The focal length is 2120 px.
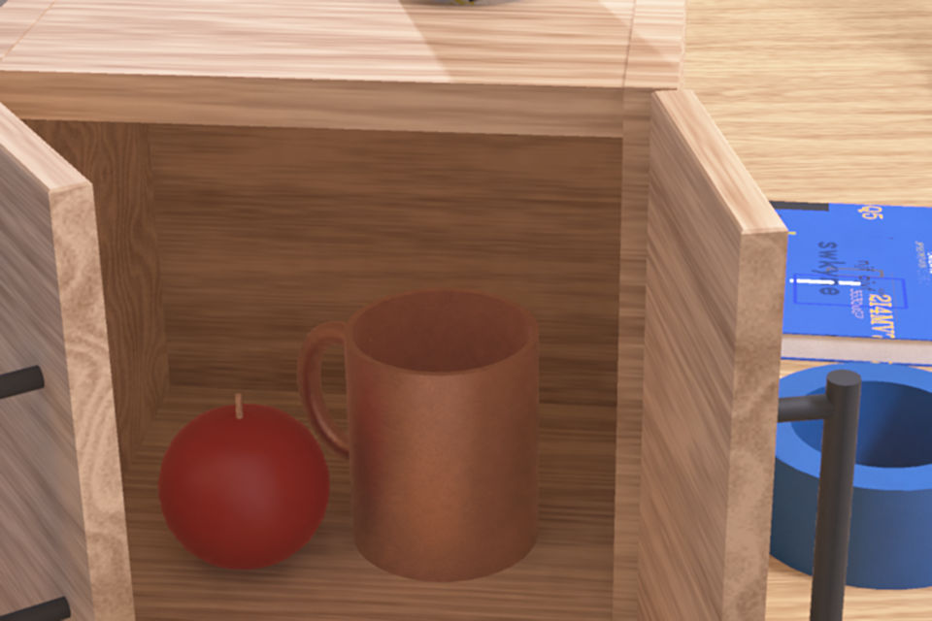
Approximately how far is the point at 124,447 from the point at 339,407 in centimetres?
10.7

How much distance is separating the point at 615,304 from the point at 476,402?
158 millimetres

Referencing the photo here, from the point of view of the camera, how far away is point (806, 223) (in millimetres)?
1169

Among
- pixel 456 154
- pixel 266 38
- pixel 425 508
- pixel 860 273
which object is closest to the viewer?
pixel 266 38

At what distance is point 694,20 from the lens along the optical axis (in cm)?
153.0

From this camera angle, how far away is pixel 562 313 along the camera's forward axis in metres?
0.96

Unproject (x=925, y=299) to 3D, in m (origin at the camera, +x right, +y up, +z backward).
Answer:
(0.235, 0.006, -1.082)

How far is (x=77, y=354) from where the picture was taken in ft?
2.18

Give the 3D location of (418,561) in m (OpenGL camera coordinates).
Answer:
(-0.019, -0.100, -0.848)

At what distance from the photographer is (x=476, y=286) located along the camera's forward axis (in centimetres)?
96.1

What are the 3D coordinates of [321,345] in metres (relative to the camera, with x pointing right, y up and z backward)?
(-0.060, -0.015, -0.883)

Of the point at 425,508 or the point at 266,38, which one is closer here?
the point at 266,38

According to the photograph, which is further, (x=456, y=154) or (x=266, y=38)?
(x=456, y=154)

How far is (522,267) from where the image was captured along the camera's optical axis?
95.4cm

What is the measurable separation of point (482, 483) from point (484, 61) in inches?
7.20

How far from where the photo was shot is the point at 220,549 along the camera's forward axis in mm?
834

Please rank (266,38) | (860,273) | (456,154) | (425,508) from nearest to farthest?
(266,38), (425,508), (456,154), (860,273)

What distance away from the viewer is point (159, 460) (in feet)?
3.09

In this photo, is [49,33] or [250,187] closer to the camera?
[49,33]

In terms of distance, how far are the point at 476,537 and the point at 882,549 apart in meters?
0.17

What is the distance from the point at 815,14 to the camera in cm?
154.1

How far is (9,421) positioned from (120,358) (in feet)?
0.57

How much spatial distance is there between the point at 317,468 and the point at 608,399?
184 mm
